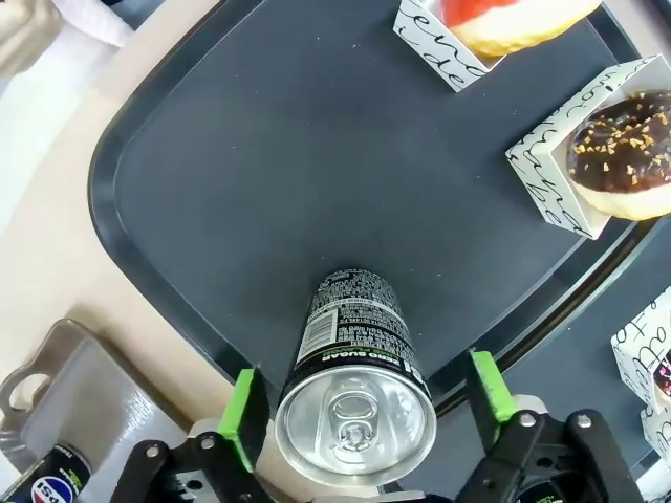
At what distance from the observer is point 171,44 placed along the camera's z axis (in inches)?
7.29

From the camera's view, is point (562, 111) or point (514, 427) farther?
point (562, 111)

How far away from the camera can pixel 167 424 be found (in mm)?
251

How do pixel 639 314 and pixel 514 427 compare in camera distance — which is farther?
pixel 639 314

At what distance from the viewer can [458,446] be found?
0.247 metres

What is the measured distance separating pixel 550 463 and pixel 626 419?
0.895ft

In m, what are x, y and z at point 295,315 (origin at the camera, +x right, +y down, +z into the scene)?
(-0.024, 0.036, 0.225)

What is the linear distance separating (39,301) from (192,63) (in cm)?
21.5

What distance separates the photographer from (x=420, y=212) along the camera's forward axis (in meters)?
0.206

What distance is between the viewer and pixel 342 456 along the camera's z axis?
0.122 metres

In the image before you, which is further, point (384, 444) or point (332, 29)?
point (332, 29)

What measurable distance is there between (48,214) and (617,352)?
42.4cm

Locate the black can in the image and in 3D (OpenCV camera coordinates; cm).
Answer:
(356, 357), at (0.7, 3.3, 11.9)

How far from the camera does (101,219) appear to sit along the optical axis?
20.7 cm

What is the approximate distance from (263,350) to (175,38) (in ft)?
0.653

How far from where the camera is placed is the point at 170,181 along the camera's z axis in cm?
20.6

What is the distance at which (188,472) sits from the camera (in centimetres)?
8.6

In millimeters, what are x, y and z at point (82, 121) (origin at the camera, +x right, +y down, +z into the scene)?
(-166, -89, 199)
